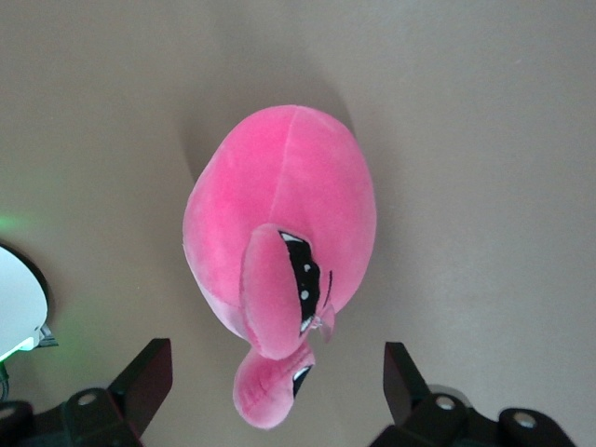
Within 3 cm, is the end effector aimed at the small pale-pink puppy plush? (Y/N)
N
What's the forward offset of the small pale-pink puppy plush from the fingertips along the tool axis? Report lengths in cm.
1.5 cm
